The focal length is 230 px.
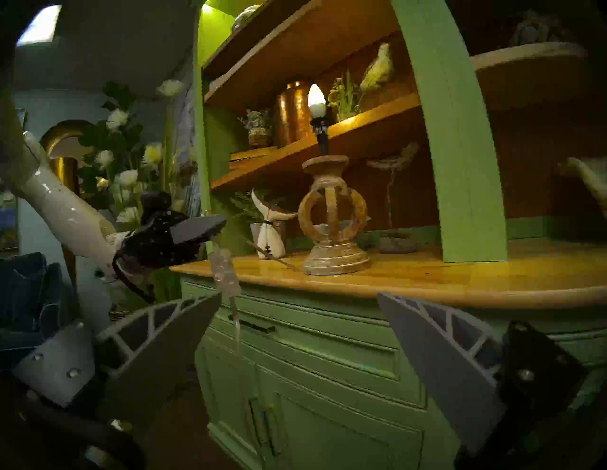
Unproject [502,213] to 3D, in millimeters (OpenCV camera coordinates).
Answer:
(312, -27, 313)

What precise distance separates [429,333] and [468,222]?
363 millimetres

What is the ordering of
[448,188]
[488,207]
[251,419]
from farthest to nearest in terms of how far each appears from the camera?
[251,419] → [448,188] → [488,207]

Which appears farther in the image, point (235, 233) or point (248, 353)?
point (235, 233)

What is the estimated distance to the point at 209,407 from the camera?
834 millimetres

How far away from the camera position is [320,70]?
2.609 feet

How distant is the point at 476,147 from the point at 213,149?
0.939m

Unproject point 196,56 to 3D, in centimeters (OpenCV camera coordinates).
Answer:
(-47.2, -80.0, 92.9)

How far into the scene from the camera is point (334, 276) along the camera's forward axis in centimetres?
40.0

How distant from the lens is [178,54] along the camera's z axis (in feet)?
5.524

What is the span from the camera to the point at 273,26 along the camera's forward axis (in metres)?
0.739

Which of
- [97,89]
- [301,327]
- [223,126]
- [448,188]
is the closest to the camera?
[448,188]

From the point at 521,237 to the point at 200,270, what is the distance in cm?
87.3

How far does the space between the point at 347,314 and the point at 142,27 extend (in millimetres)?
2268

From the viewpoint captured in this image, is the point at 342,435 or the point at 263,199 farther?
the point at 263,199

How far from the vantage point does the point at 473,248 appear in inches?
13.65

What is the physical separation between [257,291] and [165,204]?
0.281 metres

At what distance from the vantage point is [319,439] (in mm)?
435

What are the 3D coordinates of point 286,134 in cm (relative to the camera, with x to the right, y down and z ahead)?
(-4.4, -31.6, 73.7)

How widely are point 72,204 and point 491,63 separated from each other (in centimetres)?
77.8

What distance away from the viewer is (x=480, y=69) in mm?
317

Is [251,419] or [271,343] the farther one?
[251,419]

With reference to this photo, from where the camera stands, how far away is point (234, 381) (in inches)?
25.61
